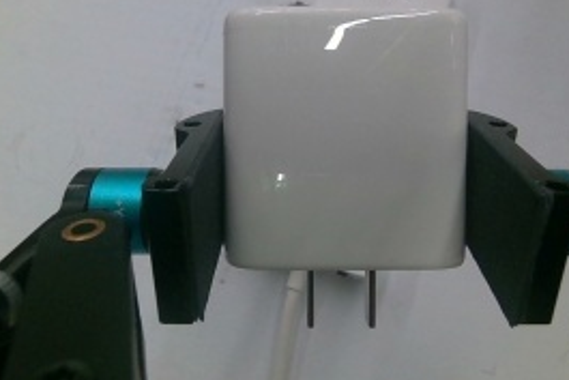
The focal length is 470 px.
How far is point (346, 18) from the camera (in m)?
0.095
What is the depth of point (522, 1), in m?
0.323
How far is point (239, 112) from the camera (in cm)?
9.6
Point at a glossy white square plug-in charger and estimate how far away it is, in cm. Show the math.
Pixel: (346, 76)
Endpoints: (346, 9), (346, 267)
Size in pixels = 267 - 9 = 258 px
Real size ≈ 5.3 cm
Depth = focal length * real size / size in pixels = 470 * 5.3 / 258 = 9.7 cm
